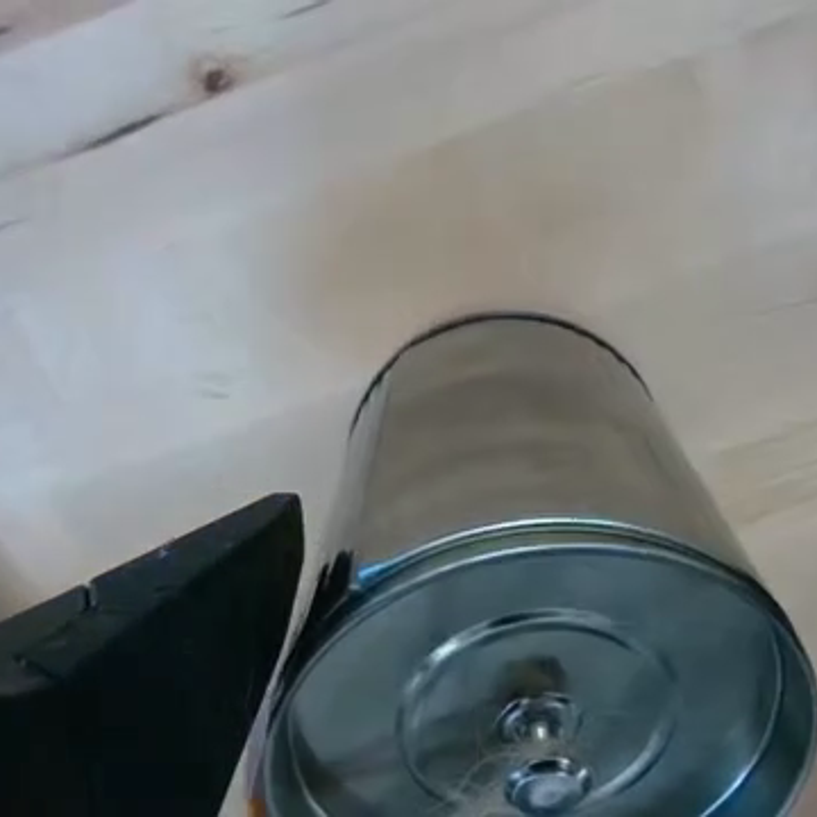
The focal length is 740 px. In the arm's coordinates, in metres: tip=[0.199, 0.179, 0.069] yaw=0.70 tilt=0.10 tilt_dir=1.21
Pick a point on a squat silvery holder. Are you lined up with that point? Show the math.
Squat silvery holder: pixel (525, 613)
Where the gripper would land: (574, 542)
Gap right in the picture ≈ -0.010 m
Gap up in the picture ≈ 0.001 m
Picture right, in the arm's axes = (cos(yaw), sin(yaw)) = (cos(0.70), sin(0.70)) = (0.765, 0.644)
Picture up, in the arm's axes = (-sin(yaw), cos(yaw)) = (-0.644, 0.765)
Move = gap right * picture right + gap up * picture up = -0.010 * (0.765, 0.644) + 0.001 * (-0.644, 0.765) = (-0.008, -0.006) m
New position = tip + move = (0.199, 0.179) + (-0.008, -0.006) = (0.191, 0.173) m
Length of the move = sqrt((-0.008)^2 + (-0.006)^2) = 0.010 m
Lined up (within 0.02 m)? 0.010 < 0.02, so yes
